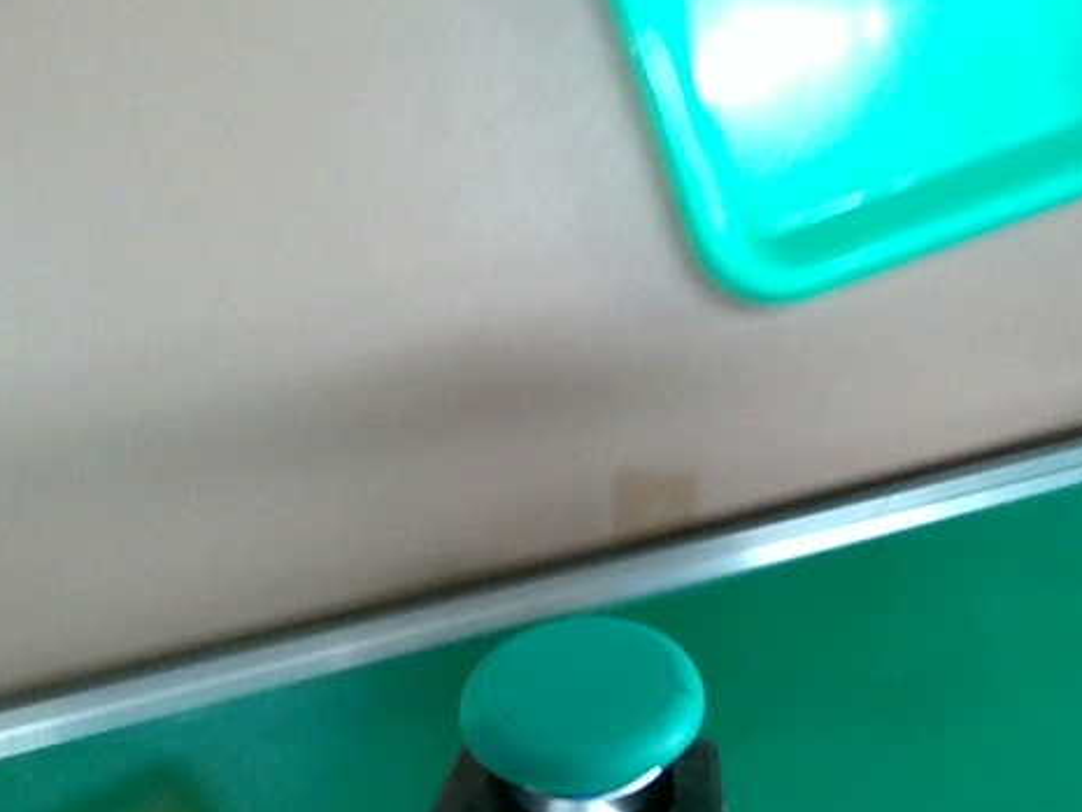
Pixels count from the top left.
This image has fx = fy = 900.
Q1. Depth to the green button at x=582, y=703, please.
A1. From the lens, the green button at x=582, y=703 is about 0.141 meters away.

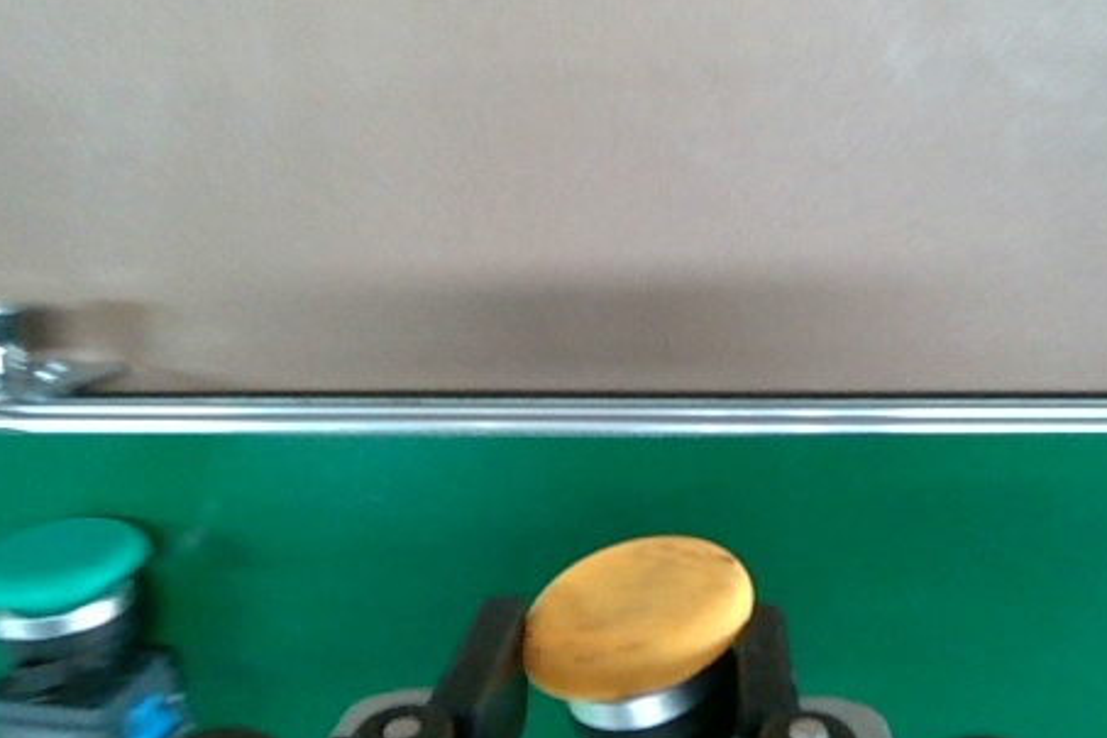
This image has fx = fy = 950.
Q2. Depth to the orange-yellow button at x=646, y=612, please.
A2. From the lens, the orange-yellow button at x=646, y=612 is about 0.143 meters away.

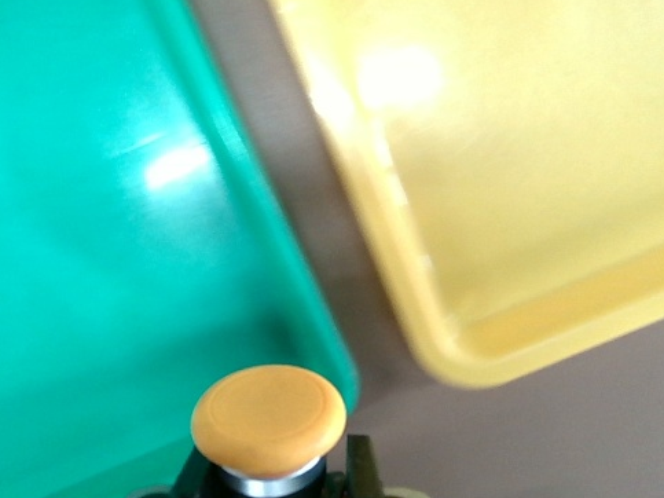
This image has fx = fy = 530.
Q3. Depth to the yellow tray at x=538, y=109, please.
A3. From the lens, the yellow tray at x=538, y=109 is about 0.261 meters away.

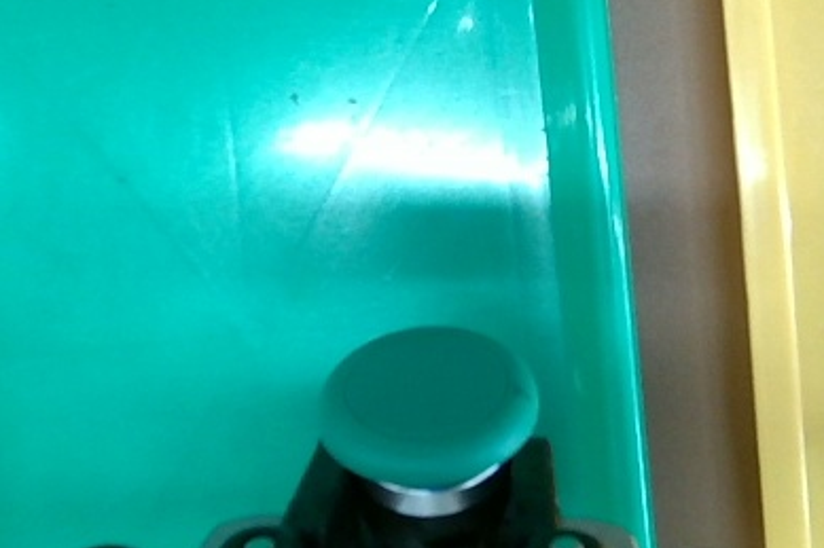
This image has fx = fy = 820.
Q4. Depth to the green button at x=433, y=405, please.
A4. From the lens, the green button at x=433, y=405 is about 0.142 meters away.

